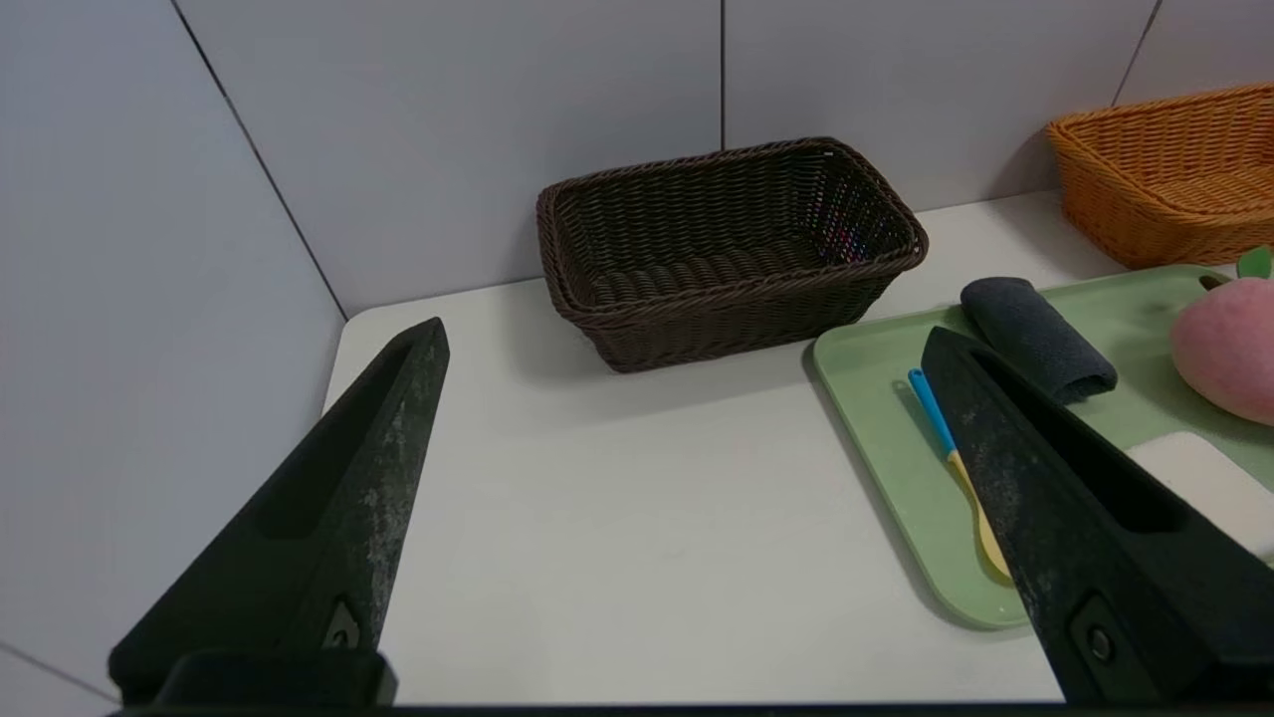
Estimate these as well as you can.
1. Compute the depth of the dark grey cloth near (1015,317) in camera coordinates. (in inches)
19.7 inches
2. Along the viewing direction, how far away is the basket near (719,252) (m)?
0.653 meters
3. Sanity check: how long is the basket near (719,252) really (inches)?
11.7 inches
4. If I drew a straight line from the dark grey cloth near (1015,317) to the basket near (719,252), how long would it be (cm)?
27.4 centimeters
